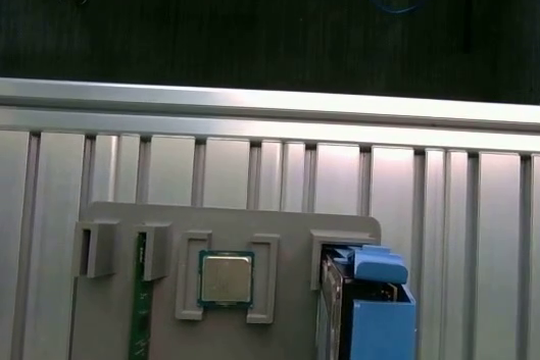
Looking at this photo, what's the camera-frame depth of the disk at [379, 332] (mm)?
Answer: Depth: 129 mm.
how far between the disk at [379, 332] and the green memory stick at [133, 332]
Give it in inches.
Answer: My estimate is 7.5 in.
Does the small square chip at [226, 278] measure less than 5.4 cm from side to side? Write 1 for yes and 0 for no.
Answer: 1
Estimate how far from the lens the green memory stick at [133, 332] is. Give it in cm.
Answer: Looks like 25.2 cm.
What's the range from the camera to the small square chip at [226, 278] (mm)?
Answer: 264 mm or so.
